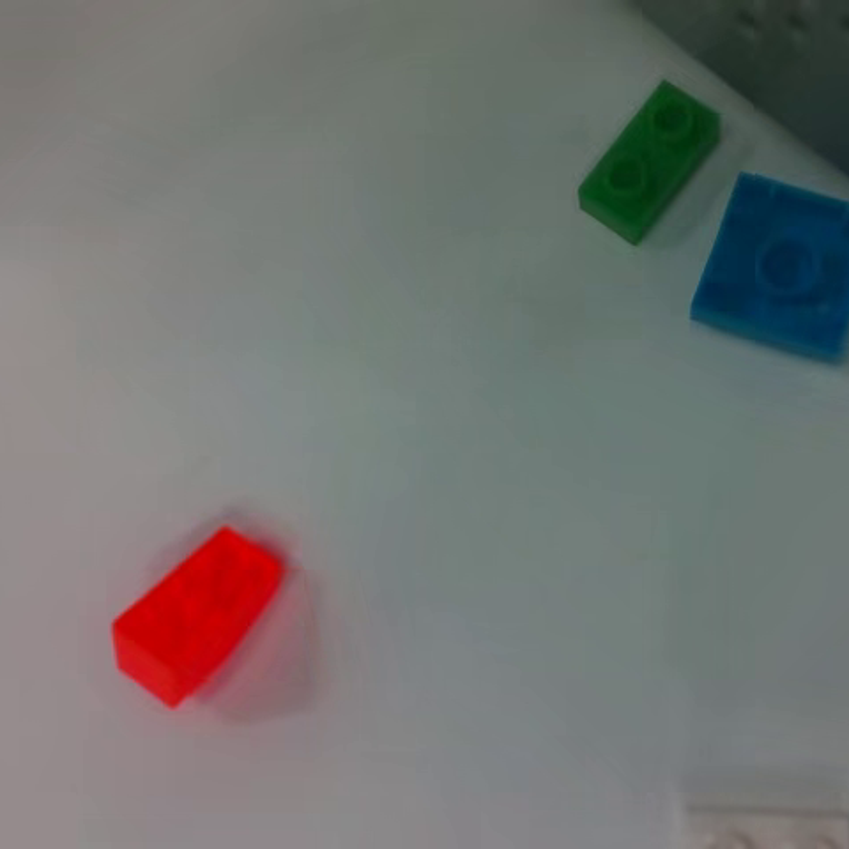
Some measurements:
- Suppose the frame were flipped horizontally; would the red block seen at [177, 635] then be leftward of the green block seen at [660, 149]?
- No
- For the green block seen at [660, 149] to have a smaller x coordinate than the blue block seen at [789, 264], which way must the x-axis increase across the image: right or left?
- Right
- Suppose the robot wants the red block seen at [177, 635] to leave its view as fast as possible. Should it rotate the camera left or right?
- Right
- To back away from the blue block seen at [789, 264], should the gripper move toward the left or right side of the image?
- Left
